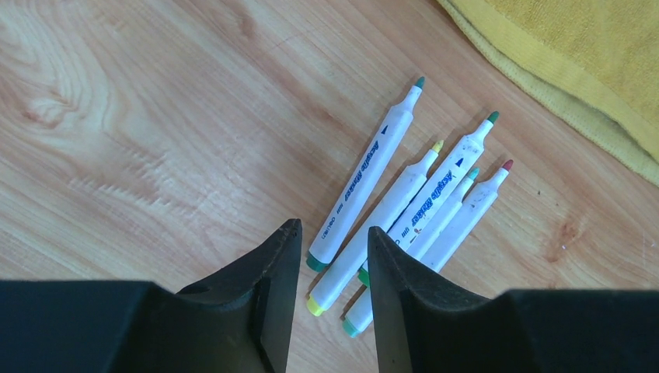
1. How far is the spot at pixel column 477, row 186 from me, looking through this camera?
18.1 centimeters
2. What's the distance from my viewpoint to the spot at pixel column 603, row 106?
17.0 centimeters
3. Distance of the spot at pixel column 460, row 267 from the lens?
19.2 centimeters
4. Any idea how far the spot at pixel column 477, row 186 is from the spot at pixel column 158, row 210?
16.8 centimeters
